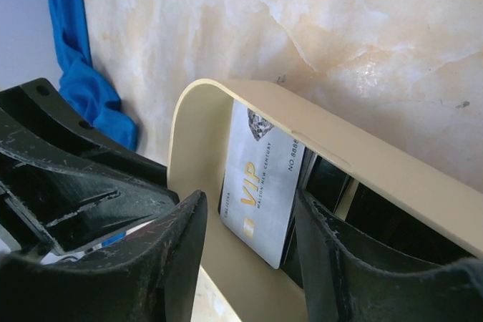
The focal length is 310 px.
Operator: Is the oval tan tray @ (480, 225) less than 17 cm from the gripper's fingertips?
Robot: yes
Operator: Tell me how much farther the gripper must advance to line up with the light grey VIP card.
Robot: 1.9 cm
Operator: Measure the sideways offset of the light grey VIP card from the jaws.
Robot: 0.8 cm right
